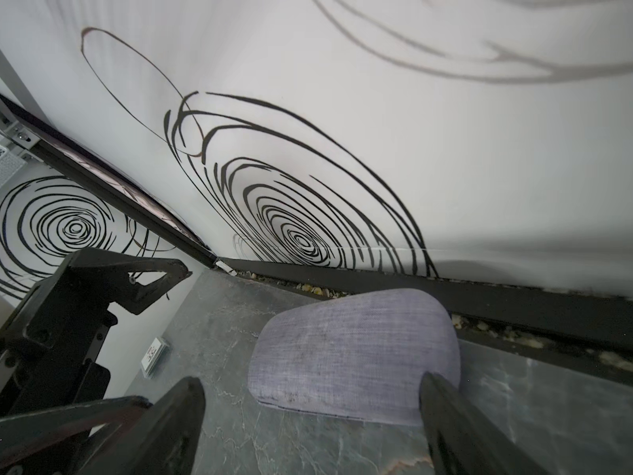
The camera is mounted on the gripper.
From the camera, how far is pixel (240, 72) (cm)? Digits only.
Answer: 14.8
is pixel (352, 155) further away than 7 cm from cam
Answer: Yes.
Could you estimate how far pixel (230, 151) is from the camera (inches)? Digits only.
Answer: 9.1
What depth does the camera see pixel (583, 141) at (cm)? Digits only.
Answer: 9.1
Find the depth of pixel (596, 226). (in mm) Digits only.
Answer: 111
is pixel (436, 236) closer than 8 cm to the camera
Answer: No.
